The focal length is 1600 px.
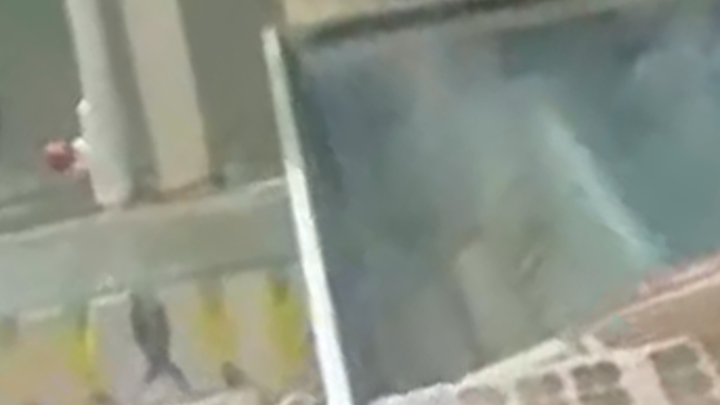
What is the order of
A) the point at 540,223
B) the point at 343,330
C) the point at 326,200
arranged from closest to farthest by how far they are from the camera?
the point at 343,330 → the point at 326,200 → the point at 540,223

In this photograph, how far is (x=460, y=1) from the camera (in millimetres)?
1123

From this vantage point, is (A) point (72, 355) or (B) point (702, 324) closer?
(B) point (702, 324)

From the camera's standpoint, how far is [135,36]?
44.13 inches

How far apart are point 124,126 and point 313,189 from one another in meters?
0.287

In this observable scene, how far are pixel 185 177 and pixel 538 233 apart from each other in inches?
10.59

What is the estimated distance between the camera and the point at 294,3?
1187mm

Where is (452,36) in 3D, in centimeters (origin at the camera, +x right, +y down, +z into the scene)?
(6.4, -11.6, 111.5)

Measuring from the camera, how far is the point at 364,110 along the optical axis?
43.16 inches

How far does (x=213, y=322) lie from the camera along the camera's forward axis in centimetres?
108.3

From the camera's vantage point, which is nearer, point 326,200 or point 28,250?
point 326,200

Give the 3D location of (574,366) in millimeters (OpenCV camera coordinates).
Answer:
(91, 70, 676)

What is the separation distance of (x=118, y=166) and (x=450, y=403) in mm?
561

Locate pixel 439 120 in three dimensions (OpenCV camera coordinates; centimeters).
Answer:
(5.5, -5.6, 110.0)

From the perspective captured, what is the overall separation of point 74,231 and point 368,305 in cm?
48.8

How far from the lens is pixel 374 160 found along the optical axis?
1093mm

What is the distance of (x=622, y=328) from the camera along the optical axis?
69.7 centimetres

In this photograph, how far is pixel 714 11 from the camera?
1.119 meters

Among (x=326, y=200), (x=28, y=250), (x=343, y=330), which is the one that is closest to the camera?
(x=343, y=330)

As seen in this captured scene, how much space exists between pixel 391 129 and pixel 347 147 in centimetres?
3.5

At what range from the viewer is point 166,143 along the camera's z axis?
1159 mm

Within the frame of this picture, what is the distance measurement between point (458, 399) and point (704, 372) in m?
0.104
